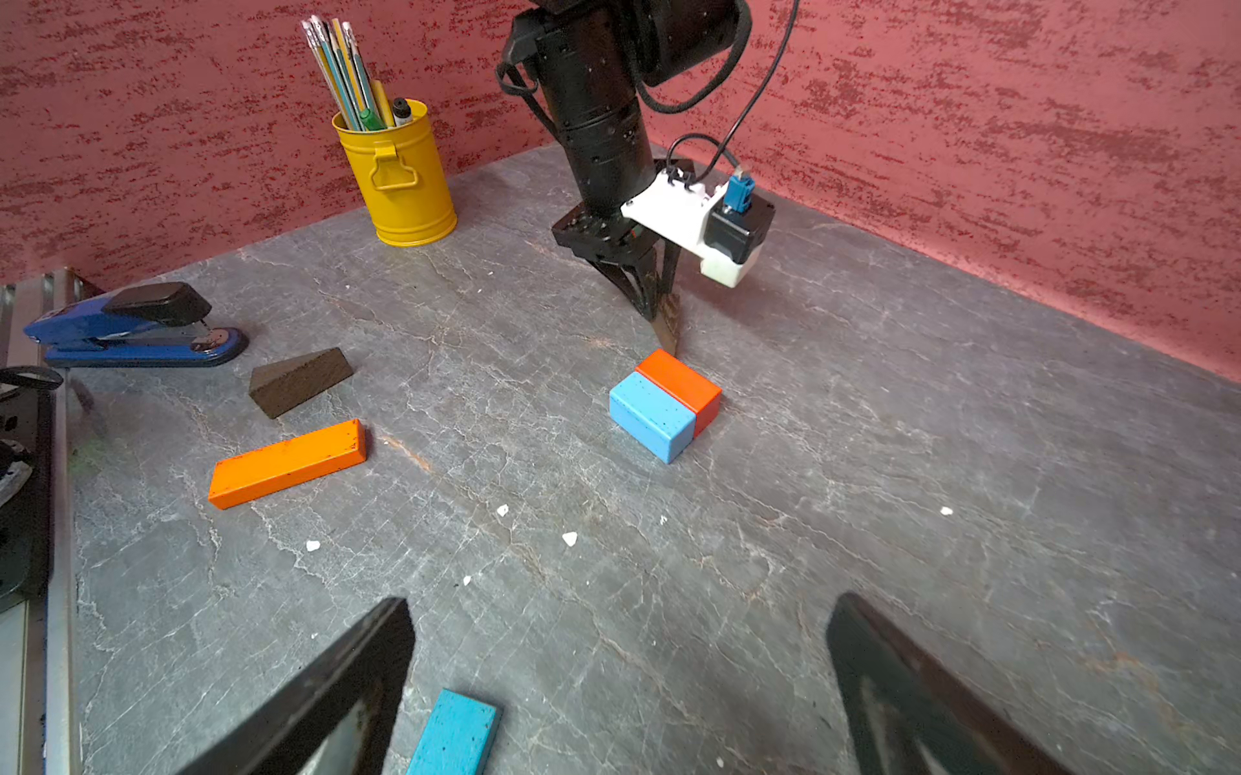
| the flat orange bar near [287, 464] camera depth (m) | 0.29 |
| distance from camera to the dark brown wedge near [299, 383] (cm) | 34 |
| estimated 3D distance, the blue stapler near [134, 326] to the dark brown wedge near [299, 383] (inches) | 6 |
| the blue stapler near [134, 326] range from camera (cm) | 35 |
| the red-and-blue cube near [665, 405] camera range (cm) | 30 |
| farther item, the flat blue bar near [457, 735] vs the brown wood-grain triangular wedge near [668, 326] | brown wood-grain triangular wedge |
